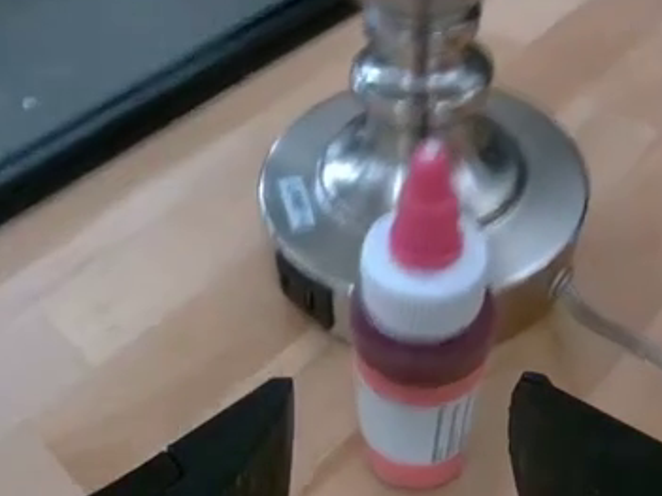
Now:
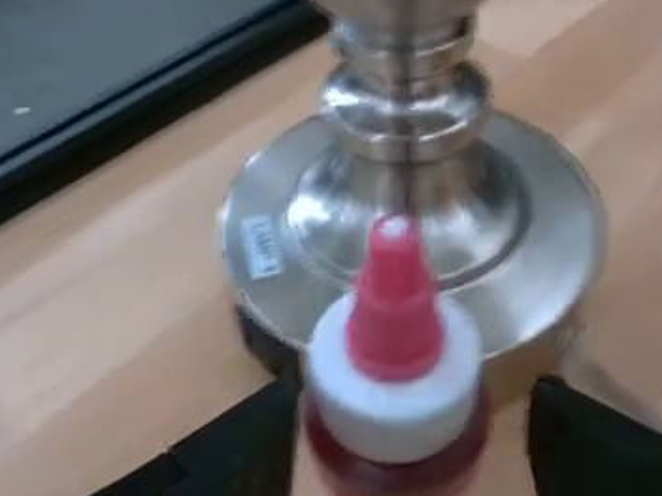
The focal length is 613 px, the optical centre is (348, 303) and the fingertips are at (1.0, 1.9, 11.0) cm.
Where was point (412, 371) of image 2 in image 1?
[440, 262]
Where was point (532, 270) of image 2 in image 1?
[528, 222]
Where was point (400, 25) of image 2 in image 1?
[421, 10]
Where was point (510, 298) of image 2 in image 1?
[508, 245]
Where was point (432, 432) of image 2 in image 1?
[454, 313]
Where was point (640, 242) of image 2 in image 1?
[624, 204]
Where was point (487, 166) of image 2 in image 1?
[490, 135]
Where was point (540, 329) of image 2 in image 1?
[536, 267]
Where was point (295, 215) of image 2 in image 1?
[325, 177]
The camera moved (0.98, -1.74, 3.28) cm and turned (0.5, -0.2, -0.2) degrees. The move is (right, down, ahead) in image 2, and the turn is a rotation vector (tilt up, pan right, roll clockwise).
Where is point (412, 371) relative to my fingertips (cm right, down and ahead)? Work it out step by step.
In image 1: (440, 262)
Lens distortion: small
Corrected for the turn = (440, 262) rotated by (-0.5, 0.2, 0.2) degrees = (442, 268)
Disparity in y = 268 - 371 = -103 px
Pixels from centre = 268 - 303 = -35 px
Depth = (focal length * move down - pixels from centre * move ahead) / disparity = (613 * (-1.74) - (-35) * 3.28) / (-103) = (-1066.62 - (-114.8)) / (-103) = -951.82 / (-103) = 9.2 cm
Right of the camera = (x - centre x) * depth / focal length = (412 - 348) * 9.2 / 613 = 1.0 cm
Down from the camera = (y - centre y) * depth / focal length = (371 - 303) * 9.2 / 613 = 1.0 cm
Offset = (right, down, depth) - fingertips = (1.0, 1.0, 9.2) - (1.0, 1.9, 11.0) = (0.0, -0.9, -1.8) cm
Between the fingers? maybe
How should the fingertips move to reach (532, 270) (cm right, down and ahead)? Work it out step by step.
In image 1: (528, 222)
Lens distortion: small
Corrected for the turn = (528, 222) rotated by (-0.5, 0.2, 0.2) degrees = (530, 228)
Disparity in y = 228 - 270 = -42 px
Pixels from centre = 228 - 303 = -75 px
Depth = (focal length * move down - pixels from centre * move ahead) / disparity = (613 * (-1.74) - (-75) * 3.28) / (-42) = (-1066.62 - (-246)) / (-42) = -820.62 / (-42) = 19.5 cm
Right of the camera = (x - centre x) * depth / focal length = (532 - 348) * 19.5 / 613 = 5.9 cm
Down from the camera = (y - centre y) * depth / focal length = (270 - 303) * 19.5 / 613 = -1.0 cm
Offset = (right, down, depth) - fingertips = (5.9, -1.0, 19.5) - (1.0, 1.9, 11.0) = (4.9, -2.9, 8.5) cm
Between the fingers? no
